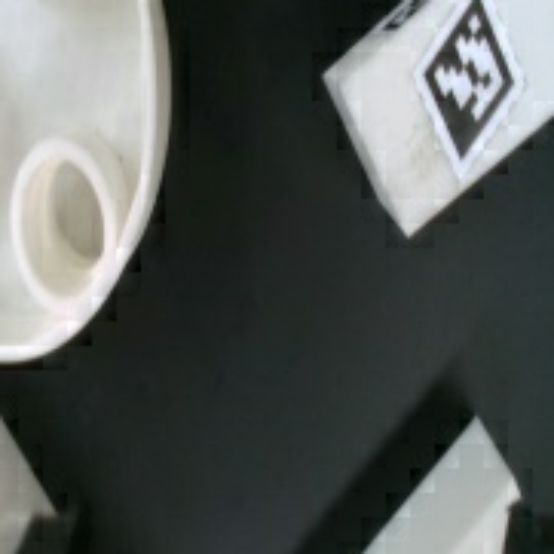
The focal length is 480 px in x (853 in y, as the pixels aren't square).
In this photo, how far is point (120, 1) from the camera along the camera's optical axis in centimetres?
16.4

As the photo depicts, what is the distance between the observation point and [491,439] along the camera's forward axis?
194 millimetres

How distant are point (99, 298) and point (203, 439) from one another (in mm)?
62

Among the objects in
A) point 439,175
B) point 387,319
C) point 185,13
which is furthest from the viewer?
point 387,319

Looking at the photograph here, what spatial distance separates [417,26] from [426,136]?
0.062 ft

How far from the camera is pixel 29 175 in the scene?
0.492 feet

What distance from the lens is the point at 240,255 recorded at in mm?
188

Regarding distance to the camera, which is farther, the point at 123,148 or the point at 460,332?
the point at 460,332

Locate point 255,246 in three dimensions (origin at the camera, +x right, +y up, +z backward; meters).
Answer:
(-0.008, 0.007, -0.188)

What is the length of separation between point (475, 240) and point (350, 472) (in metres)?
0.074

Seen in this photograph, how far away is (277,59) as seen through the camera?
178 mm

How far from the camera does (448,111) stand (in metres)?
0.150

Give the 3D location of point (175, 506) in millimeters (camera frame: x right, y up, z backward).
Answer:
(-43, -55, -203)

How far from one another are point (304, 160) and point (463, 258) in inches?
2.67

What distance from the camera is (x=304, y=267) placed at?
0.191 metres

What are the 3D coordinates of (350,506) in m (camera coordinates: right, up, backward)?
(0.032, -0.056, -0.208)

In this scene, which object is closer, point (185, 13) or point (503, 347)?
point (185, 13)

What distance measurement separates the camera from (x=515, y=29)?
0.148m

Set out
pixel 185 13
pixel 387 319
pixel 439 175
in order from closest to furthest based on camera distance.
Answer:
pixel 439 175 → pixel 185 13 → pixel 387 319

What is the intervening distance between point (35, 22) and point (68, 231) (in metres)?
0.042

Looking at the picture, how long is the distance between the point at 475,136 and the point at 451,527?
86 millimetres

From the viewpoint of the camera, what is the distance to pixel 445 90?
14.9 cm

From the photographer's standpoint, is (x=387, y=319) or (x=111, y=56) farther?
(x=387, y=319)
